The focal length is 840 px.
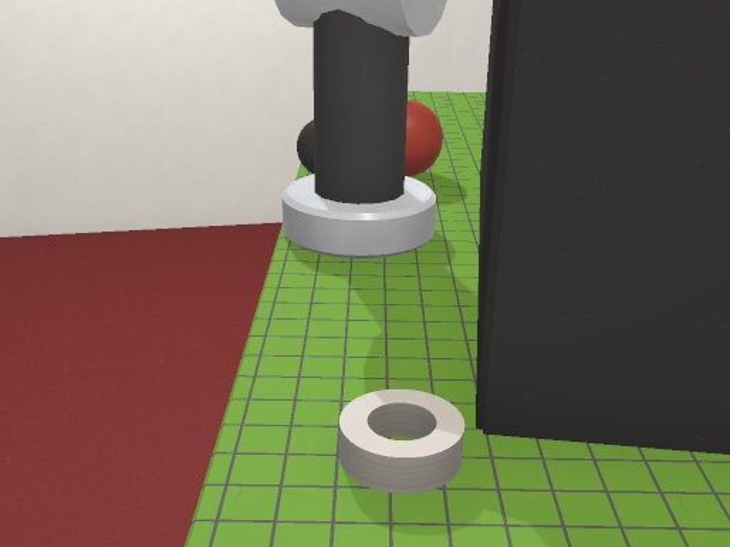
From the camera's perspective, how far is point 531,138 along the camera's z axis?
0.35 m

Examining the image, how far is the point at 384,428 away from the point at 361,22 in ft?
0.99

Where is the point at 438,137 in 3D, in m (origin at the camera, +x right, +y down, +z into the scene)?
(0.069, -0.128, 0.793)

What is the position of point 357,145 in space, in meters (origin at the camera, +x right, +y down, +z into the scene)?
(-0.005, -0.092, 0.611)

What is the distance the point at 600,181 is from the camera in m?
0.36

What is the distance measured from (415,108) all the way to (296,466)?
0.48 meters

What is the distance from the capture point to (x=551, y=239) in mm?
368

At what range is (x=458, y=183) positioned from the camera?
31.57 inches

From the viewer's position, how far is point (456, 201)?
753mm

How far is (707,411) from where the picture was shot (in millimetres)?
390

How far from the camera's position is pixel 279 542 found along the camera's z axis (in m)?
0.34

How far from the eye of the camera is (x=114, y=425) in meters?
2.06

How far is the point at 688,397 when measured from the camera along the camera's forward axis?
38.9 centimetres

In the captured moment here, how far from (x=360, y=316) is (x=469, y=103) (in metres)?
0.69

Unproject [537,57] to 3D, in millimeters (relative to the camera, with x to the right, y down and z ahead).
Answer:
(69, -87, 340)
